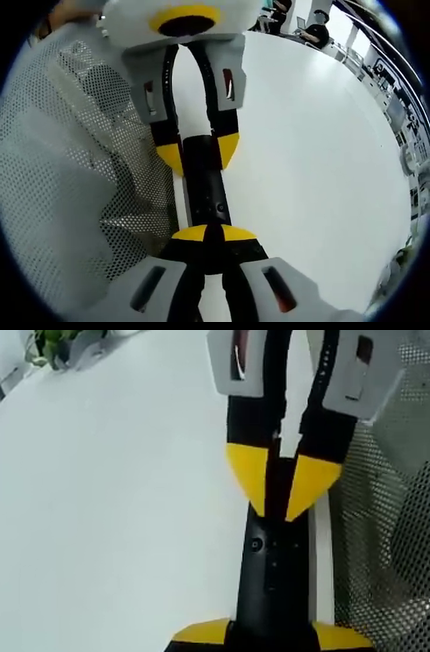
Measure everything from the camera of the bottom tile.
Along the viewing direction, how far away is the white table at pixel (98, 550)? 17.4 cm
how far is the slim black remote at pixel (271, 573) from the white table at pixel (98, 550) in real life 13.3 cm
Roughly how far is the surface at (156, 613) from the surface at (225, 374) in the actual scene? 13.8 cm
